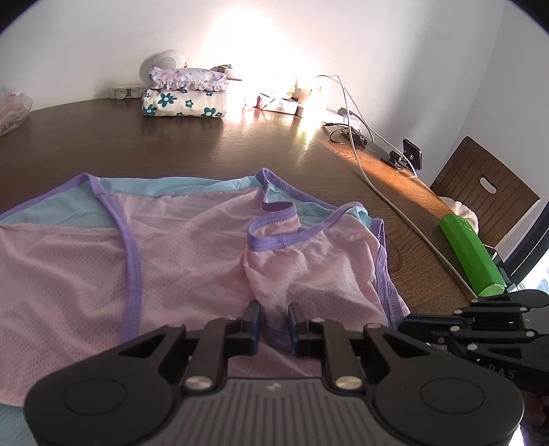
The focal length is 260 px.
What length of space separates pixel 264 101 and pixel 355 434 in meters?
0.67

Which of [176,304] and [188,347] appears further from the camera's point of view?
[176,304]

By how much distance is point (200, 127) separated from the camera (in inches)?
15.58

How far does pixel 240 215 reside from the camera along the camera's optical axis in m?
0.23

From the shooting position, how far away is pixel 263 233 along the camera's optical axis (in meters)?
0.21

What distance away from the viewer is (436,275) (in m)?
0.27

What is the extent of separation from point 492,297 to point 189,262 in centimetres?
26.1

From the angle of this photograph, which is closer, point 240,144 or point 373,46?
point 240,144

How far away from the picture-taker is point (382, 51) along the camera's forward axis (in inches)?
23.86

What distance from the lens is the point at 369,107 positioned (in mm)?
767

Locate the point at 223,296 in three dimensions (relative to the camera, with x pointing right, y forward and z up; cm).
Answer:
(-3.7, 17.1, -3.3)

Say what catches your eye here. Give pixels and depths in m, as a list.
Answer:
- green box [470, 254]: 0.299 m
- dark wooden table [213, 151]: 0.335 m
- chair [487, 192]: 0.668 m

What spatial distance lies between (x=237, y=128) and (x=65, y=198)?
326mm

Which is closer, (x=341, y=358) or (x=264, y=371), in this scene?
(x=341, y=358)

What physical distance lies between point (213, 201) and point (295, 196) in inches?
3.80

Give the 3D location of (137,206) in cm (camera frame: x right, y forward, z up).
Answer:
(-12.9, 20.9, 3.9)

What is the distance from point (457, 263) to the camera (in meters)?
0.31

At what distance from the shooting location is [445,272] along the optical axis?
0.28 meters
